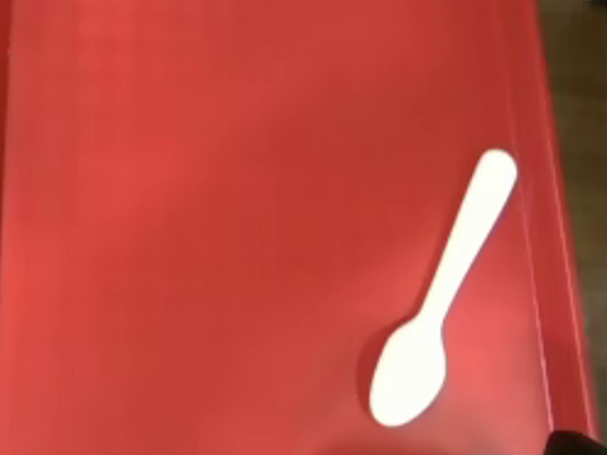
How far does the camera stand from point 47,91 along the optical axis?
0.357m

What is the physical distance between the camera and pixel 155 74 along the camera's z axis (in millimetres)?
380

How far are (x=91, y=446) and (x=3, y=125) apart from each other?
0.483ft

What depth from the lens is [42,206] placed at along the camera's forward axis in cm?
34.4

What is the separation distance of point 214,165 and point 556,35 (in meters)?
0.231

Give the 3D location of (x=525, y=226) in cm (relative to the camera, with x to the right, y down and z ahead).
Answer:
(11.3, -0.1, 44.5)

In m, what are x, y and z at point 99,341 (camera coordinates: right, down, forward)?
(-0.090, 0.050, 0.342)

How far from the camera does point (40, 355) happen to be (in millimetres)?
330

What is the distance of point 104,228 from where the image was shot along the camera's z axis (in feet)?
1.159

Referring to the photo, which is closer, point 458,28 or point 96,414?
point 96,414

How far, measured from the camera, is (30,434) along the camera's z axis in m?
0.322

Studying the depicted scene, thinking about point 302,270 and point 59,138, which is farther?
point 302,270

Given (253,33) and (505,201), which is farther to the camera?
(505,201)

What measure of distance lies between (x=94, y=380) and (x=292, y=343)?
9.4 cm

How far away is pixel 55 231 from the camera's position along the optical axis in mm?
344

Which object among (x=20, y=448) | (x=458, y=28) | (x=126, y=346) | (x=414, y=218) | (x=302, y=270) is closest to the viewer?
(x=20, y=448)

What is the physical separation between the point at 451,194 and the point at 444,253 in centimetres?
3.3

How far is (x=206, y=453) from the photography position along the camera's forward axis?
0.350 m

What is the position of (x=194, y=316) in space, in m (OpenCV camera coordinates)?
(-0.050, 0.041, 0.361)

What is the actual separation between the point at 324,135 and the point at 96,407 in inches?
6.88

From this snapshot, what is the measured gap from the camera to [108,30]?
1.232 feet

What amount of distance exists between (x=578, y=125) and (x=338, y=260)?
0.175 metres

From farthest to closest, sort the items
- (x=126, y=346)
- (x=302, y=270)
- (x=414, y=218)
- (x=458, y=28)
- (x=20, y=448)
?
1. (x=458, y=28)
2. (x=414, y=218)
3. (x=302, y=270)
4. (x=126, y=346)
5. (x=20, y=448)
